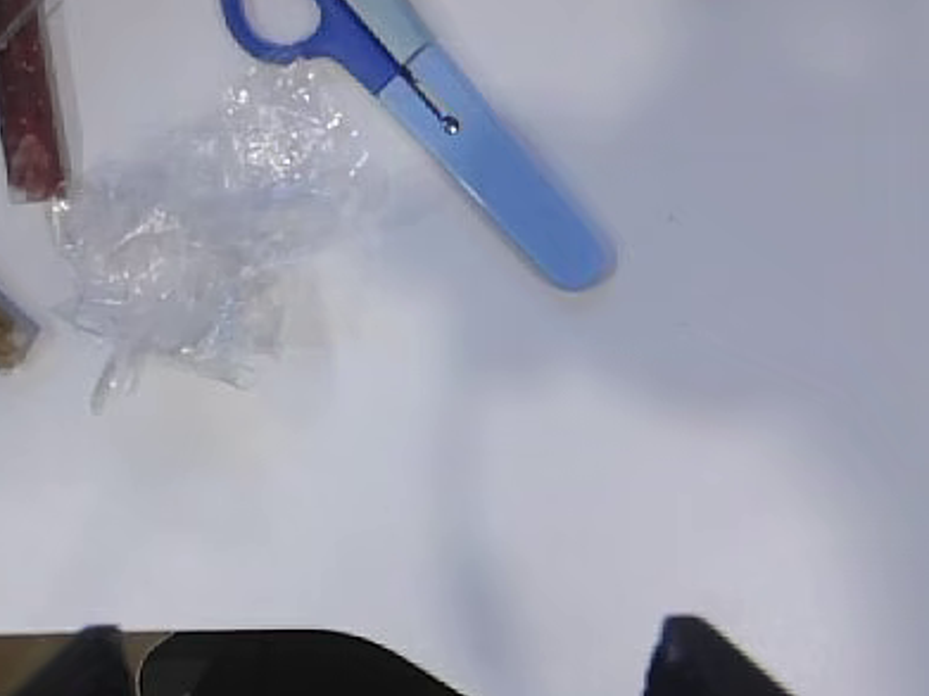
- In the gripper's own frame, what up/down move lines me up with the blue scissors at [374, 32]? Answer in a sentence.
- The gripper's vertical error to the blue scissors at [374, 32], expressed in its own frame, is 3.9 centimetres up.
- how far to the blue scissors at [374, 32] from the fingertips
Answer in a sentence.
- Measured at the fingertips, my distance to the blue scissors at [374, 32] is 19.9 centimetres.
